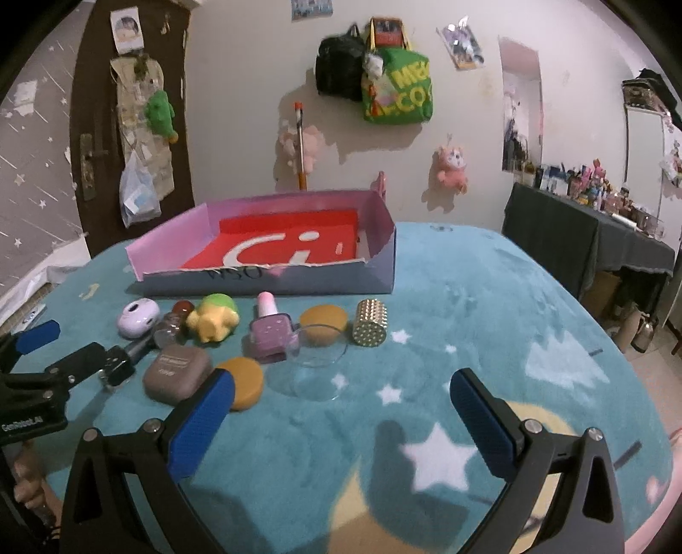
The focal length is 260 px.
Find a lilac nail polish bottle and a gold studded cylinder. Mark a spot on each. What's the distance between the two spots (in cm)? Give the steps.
Lilac nail polish bottle: at (271, 331), depth ≈ 18.6 cm
Gold studded cylinder: at (370, 326), depth ≈ 18.7 cm
Offset in the image plane ≈ 7.3 cm
Depth offset = 18.7 - 18.6 = 0.1 cm
Total distance = sqrt(offset in the image plane^2 + depth offset^2) = sqrt(7.3^2 + 0.1^2) = 7.3 cm
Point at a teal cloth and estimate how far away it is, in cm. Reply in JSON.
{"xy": [469, 301], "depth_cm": 24.1}
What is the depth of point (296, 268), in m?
0.234
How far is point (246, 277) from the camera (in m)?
0.243
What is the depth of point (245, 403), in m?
0.141
